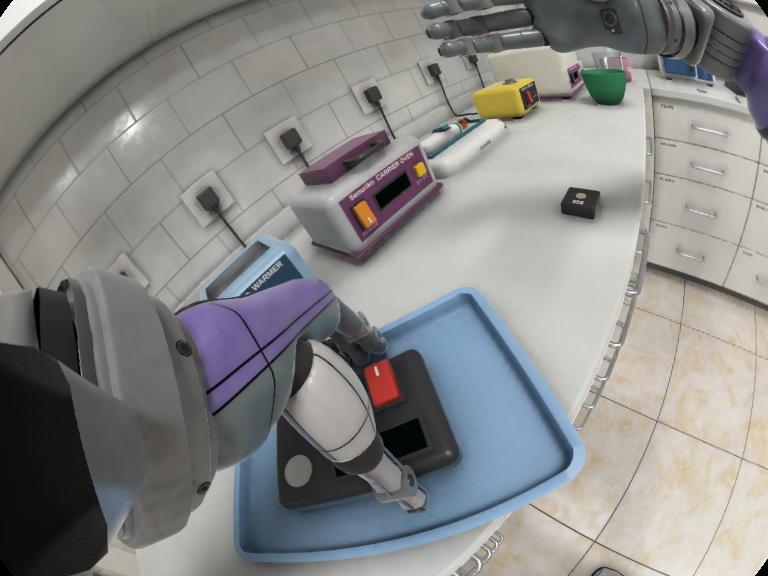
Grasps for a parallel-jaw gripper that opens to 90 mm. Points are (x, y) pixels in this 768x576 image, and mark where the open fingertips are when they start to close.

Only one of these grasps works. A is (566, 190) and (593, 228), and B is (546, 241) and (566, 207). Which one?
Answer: A

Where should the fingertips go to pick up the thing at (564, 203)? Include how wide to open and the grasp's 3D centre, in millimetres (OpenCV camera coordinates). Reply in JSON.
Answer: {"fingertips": [[558, 203], [605, 207]], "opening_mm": 56, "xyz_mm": [217, -90, 249]}

